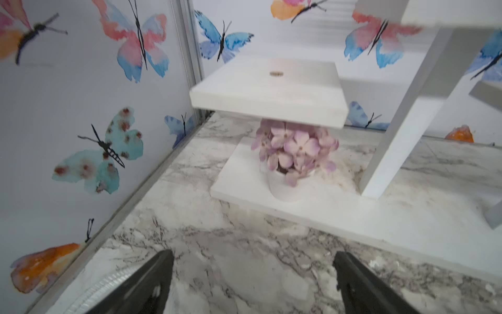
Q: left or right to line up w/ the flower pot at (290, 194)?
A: right
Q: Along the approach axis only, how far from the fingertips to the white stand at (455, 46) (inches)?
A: 4 inches
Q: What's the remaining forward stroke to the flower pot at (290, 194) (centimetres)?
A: 13 centimetres
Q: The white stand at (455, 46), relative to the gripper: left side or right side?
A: right
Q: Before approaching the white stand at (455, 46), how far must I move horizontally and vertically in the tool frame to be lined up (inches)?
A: right 7 inches, then up 4 inches
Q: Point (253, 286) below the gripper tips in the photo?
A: yes
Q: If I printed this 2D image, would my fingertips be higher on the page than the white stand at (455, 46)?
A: no
